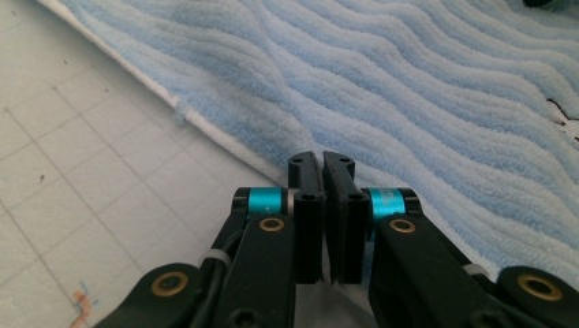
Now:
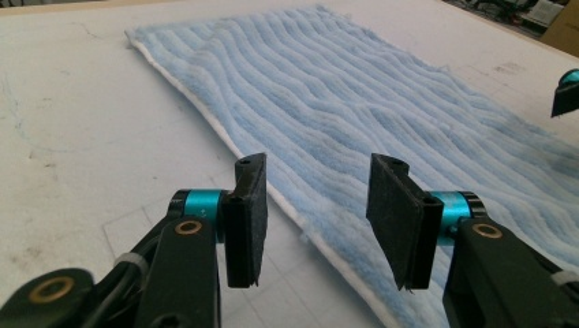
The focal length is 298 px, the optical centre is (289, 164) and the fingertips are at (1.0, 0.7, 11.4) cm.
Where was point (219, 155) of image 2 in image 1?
[66, 58]
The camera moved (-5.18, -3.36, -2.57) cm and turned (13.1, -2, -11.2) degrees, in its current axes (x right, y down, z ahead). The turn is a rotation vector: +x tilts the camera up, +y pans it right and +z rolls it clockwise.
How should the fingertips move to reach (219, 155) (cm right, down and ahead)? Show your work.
In image 1: (66, 58)
Lens distortion: small
With the camera's turn undone = (66, 58) rotated by (-13.1, 2, 11.2) degrees = (112, 95)
Shift in x = 112 - 219 = -107 px
Pixels from centre = 112 - 289 = -177 px
Depth = (focal length · move right - pixels from centre · move ahead) / shift = (298 · (-5.18) - (-177) · (-2.57)) / (-107) = (-1543.64 - 454.89) / (-107) = -1998.53 / (-107) = 18.7 cm
Right of the camera = (x - centre x) · depth / focal length = (219 - 289) · 18.7 / 298 = -4.4 cm
Down from the camera = (y - centre y) · depth / focal length = (155 - 164) · 18.7 / 298 = -0.6 cm
From the fingertips = (right, down, depth) - fingertips = (-4.4, -0.6, 18.7) - (1.0, 0.7, 11.4) = (-5.4, -1.3, 7.3) cm
Would closing now pinch that exact spot? no
